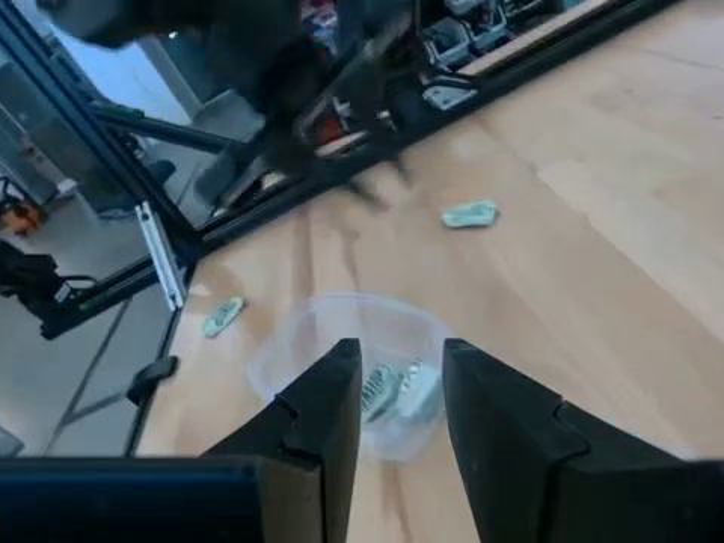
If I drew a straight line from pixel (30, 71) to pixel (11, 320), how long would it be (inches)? around 159.1 inches
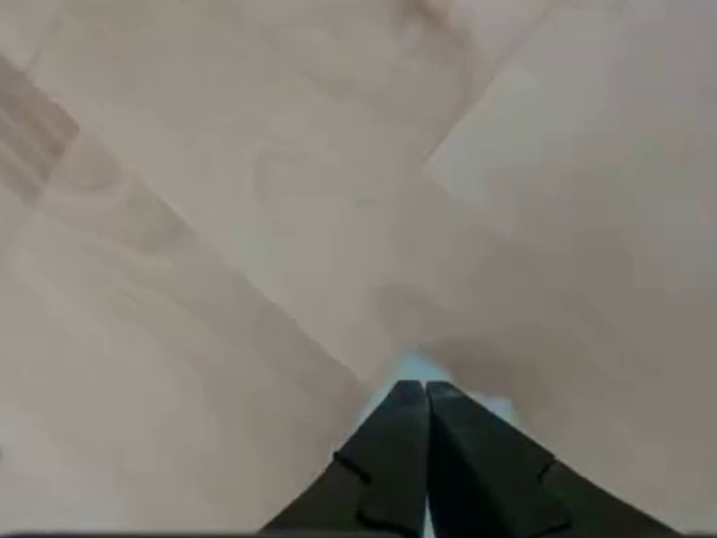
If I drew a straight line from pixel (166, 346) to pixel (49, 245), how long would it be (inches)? around 1.7 inches
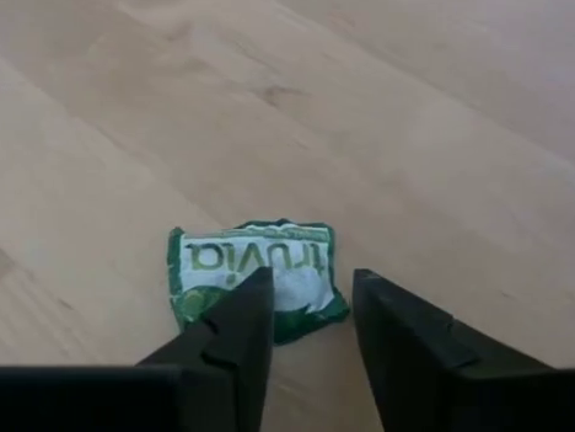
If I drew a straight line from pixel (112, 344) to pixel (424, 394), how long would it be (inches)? around 2.9 inches
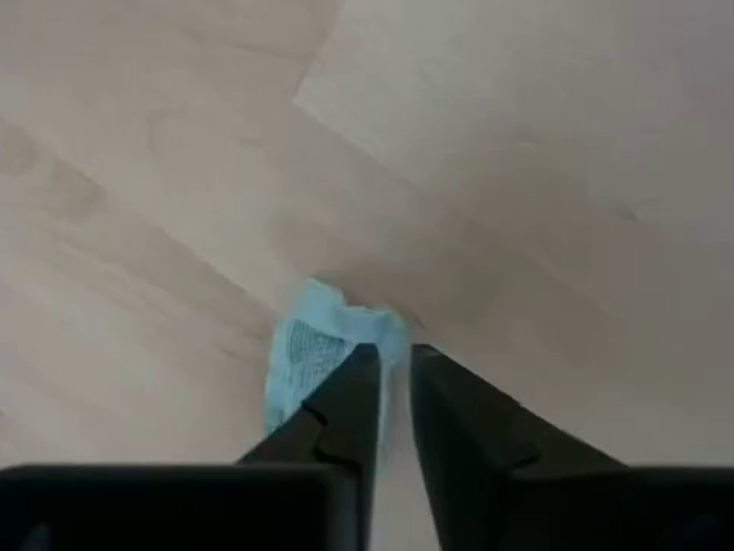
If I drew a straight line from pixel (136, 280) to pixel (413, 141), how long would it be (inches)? around 3.3 inches
